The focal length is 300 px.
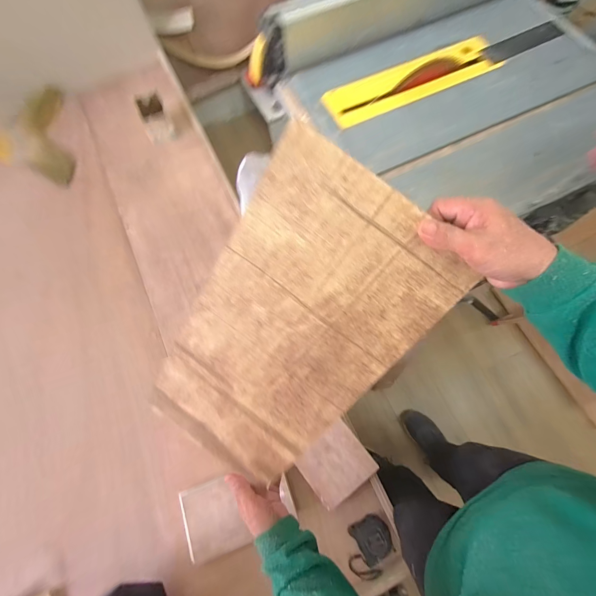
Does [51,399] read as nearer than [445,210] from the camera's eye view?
No

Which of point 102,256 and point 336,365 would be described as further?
point 102,256

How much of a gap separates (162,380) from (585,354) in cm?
53.1

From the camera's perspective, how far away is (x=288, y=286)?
36.5cm

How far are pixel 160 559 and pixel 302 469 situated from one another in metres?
0.43

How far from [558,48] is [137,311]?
119.2cm

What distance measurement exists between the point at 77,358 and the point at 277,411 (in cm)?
78.0

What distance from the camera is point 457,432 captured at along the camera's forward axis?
114.9 cm

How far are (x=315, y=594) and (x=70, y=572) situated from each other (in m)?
0.84

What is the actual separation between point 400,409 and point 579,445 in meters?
0.67

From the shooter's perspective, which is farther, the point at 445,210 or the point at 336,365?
the point at 336,365

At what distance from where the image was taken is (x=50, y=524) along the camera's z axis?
805mm

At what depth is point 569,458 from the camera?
1.10 meters

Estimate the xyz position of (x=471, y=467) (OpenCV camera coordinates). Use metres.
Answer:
(0.377, 0.370, 0.630)

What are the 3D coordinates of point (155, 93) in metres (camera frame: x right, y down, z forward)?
(-0.514, -0.741, 1.143)

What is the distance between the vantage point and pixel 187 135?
3.854 ft

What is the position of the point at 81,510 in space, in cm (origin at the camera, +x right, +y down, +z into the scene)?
(-57.9, 57.2, 82.6)

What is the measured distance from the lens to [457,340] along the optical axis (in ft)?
3.99

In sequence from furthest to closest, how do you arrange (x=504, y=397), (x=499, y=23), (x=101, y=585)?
(x=504, y=397), (x=101, y=585), (x=499, y=23)

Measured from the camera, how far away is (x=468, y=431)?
114.3 centimetres

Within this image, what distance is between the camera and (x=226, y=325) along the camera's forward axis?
0.41 metres

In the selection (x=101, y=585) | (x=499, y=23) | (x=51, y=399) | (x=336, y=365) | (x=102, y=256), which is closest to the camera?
(x=336, y=365)

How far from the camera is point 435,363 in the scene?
1184 millimetres
